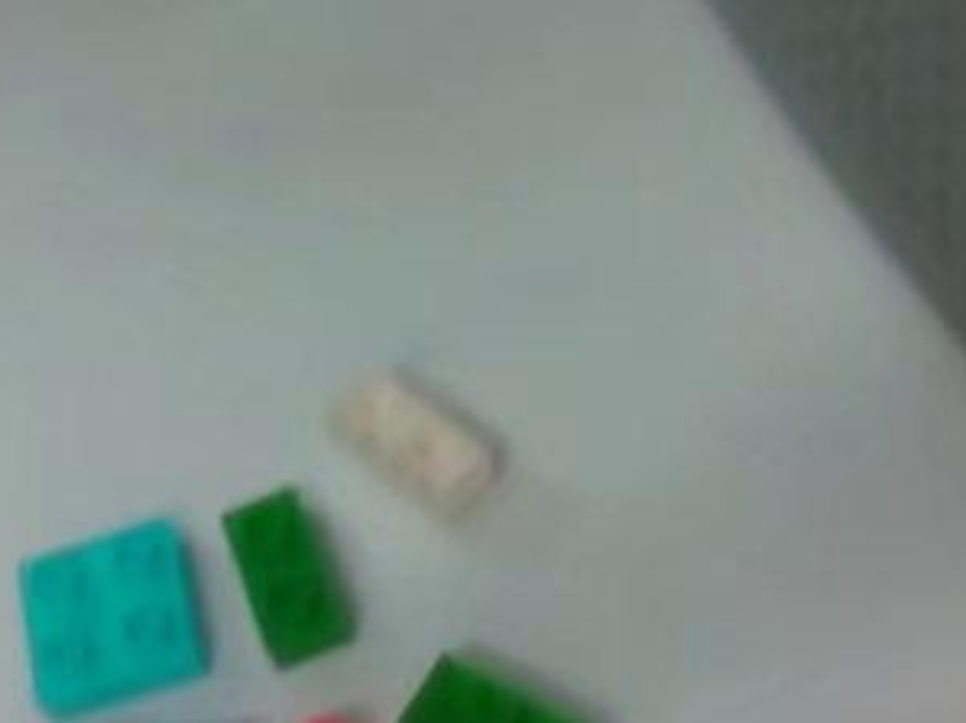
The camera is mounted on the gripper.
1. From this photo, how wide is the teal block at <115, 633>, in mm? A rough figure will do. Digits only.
32
